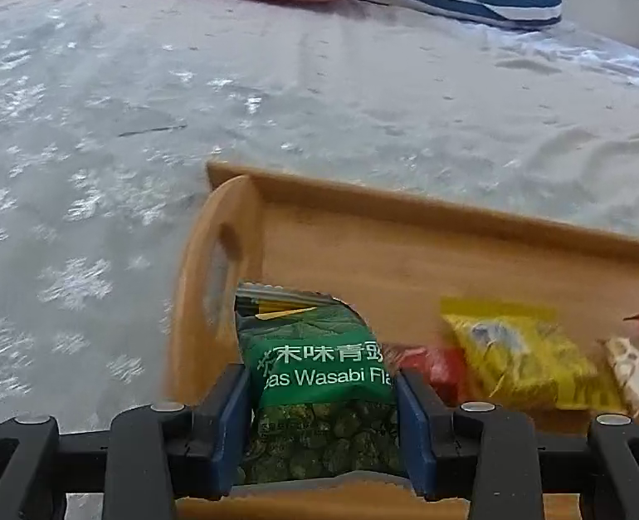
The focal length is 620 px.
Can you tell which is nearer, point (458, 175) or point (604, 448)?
point (604, 448)

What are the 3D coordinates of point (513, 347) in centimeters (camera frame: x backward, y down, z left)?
(-29.1, 4.3, -9.4)

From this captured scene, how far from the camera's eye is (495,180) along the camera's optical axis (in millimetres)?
507

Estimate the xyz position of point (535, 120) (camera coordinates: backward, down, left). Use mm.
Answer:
(-715, -170, -265)

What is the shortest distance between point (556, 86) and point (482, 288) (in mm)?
667

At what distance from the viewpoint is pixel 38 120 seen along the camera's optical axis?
0.434 m

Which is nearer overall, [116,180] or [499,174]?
[116,180]

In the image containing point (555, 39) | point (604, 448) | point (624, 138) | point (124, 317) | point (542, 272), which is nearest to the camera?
point (604, 448)

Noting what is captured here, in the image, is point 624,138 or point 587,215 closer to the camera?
point 587,215

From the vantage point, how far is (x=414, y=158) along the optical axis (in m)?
0.509

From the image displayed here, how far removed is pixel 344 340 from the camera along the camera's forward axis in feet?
0.492

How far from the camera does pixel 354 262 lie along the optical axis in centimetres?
35.8

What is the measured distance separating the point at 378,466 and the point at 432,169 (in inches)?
15.42

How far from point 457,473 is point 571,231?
0.362m

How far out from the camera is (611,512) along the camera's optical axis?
7.4 cm

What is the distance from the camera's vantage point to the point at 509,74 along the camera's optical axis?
901 mm

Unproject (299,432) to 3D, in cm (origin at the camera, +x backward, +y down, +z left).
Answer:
(-13.4, 3.8, 0.4)

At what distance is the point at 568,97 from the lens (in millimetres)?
856

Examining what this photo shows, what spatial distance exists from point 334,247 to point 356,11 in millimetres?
828

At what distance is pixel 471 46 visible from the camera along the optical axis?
101.0 cm

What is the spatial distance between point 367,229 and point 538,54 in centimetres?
86.3

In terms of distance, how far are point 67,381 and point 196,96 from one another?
0.358 m

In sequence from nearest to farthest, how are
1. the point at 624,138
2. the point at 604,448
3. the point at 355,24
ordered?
the point at 604,448 → the point at 624,138 → the point at 355,24
